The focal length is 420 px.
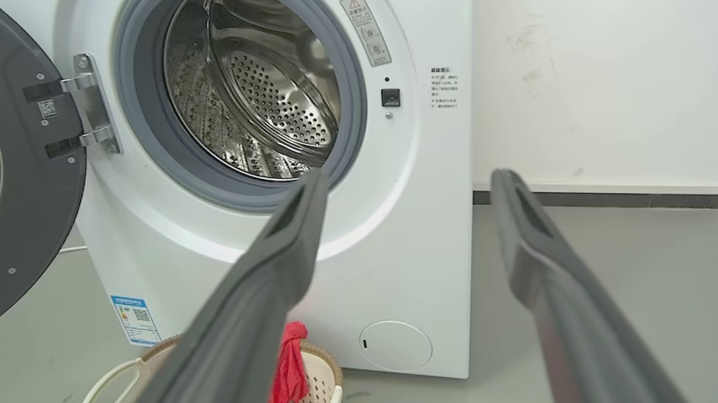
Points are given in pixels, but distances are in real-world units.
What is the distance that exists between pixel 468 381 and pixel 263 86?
69.6cm

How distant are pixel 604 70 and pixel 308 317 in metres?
0.854

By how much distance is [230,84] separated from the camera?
2.928ft

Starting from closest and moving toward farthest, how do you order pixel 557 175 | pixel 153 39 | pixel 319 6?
pixel 319 6 → pixel 153 39 → pixel 557 175

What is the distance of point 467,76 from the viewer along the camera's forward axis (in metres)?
0.427

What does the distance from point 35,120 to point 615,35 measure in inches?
42.43

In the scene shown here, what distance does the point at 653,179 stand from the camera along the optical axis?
1.003 meters

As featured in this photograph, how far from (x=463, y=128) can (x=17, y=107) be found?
52.4 centimetres

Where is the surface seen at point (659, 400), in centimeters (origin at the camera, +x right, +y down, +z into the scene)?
(4.4, 3.0, 5.9)

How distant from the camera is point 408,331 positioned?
0.640 m

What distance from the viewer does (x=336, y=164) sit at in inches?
21.20

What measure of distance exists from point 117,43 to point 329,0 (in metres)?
0.291

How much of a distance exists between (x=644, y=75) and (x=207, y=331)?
1123 millimetres

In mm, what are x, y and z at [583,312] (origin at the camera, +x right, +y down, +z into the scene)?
(40, 20, 72)

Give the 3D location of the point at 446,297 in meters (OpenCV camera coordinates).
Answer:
(0.122, 0.133, 0.590)

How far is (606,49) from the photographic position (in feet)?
2.905

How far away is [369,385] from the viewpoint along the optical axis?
2.358ft

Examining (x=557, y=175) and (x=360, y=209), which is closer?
(x=360, y=209)

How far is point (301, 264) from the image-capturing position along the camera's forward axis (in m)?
0.090

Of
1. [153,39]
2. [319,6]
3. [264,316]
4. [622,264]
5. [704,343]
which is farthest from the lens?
[622,264]

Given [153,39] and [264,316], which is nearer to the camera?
[264,316]

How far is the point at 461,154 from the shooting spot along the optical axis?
474 millimetres

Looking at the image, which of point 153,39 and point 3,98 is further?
point 153,39
